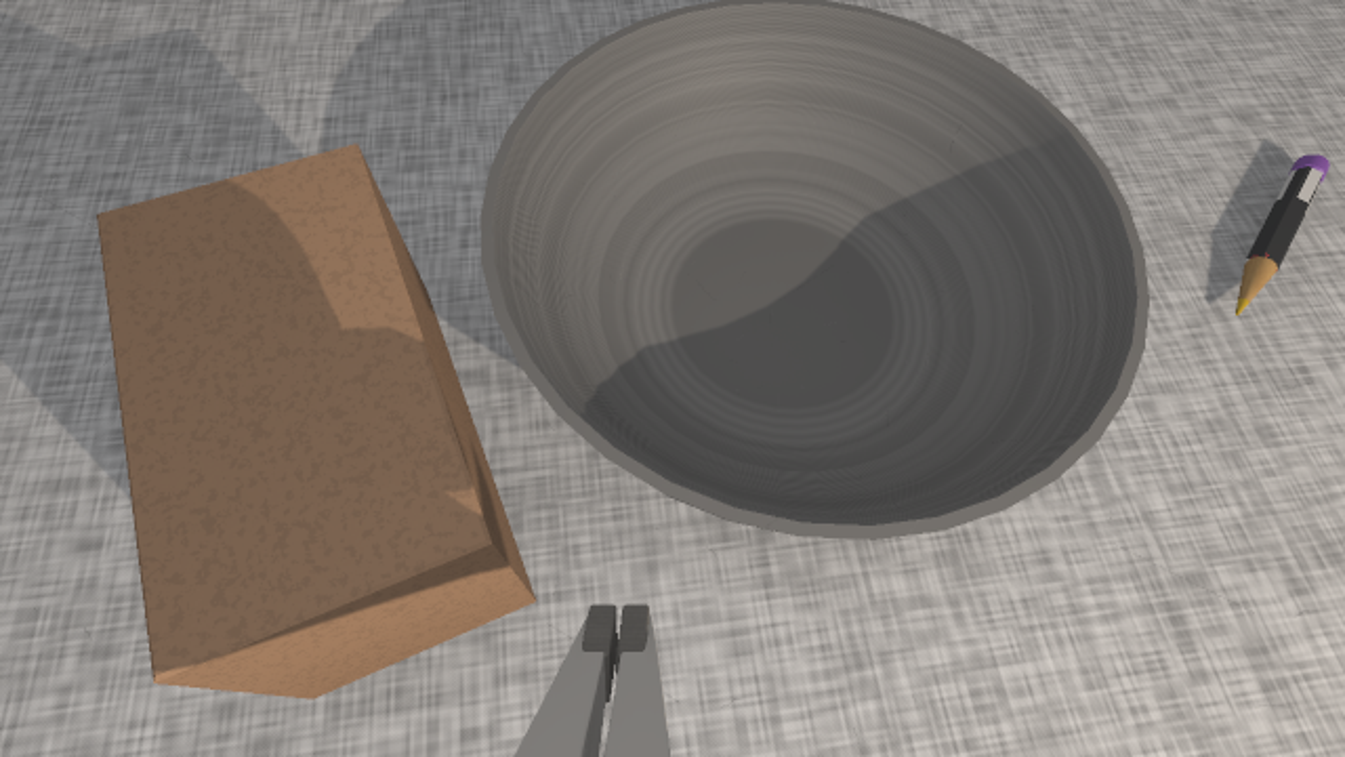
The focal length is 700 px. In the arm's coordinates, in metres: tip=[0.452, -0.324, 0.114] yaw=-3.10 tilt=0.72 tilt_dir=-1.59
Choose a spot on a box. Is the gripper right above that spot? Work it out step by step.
Box: at (295, 436)
Going straight down, the gripper lands at: (625, 657)
Gap right in the picture ≈ -0.063 m
Gap up in the picture ≈ 0.033 m
Picture right, in the arm's axes = (cos(yaw), sin(yaw)) = (cos(-3.10), sin(-3.10)) = (-0.999, -0.042)
Picture up, in the arm's axes = (-sin(yaw), cos(yaw)) = (0.042, -0.999)
Move = gap right × picture right + gap up × picture up = -0.063 × (-0.999, -0.042) + 0.033 × (0.042, -0.999) = (0.064, -0.030) m
New position = tip + move = (0.452, -0.324) + (0.064, -0.030) = (0.516, -0.354) m
Length of the move = √(0.064² + (-0.030)²) = 0.071 m
Lined up (within 0.02 m)? 0.071 ≥ 0.02, so no
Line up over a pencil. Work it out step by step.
Pencil: at (1280, 226)
Going straight down, the gripper lands at: (625, 657)
Gap right in the picture ≈ 0.221 m
Gap up in the picture ≈ 0.141 m
Picture right, in the arm's axes = (cos(yaw), sin(yaw)) = (cos(-3.10), sin(-3.10)) = (-0.999, -0.042)
Picture up, in the arm's axes = (-sin(yaw), cos(yaw)) = (0.042, -0.999)
Move = gap right × picture right + gap up × picture up = 0.221 × (-0.999, -0.042) + 0.141 × (0.042, -0.999) = (-0.215, -0.150) m
New position = tip + move = (0.452, -0.324) + (-0.215, -0.150) = (0.237, -0.474) m
Length of the move = √((-0.215)² + (-0.150)²) = 0.262 m
Lined up already (within 0.02 m)? 0.262 ≥ 0.02, so no
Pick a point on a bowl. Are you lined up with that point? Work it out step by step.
Bowl: at (814, 268)
Going straight down, the gripper lands at: (625, 657)
Gap right in the picture ≈ 0.058 m
Gap up in the picture ≈ 0.121 m
Picture right, in the arm's axes = (cos(yaw), sin(yaw)) = (cos(-3.10), sin(-3.10)) = (-0.999, -0.042)
Picture up, in the arm's axes = (-sin(yaw), cos(yaw)) = (0.042, -0.999)
Move = gap right × picture right + gap up × picture up = 0.058 × (-0.999, -0.042) + 0.121 × (0.042, -0.999) = (-0.053, -0.123) m
New position = tip + move = (0.452, -0.324) + (-0.053, -0.123) = (0.399, -0.447) m
Length of the move = √((-0.053)² + (-0.123)²) = 0.134 m
Lined up (within 0.02 m)? 0.134 ≥ 0.02, so no
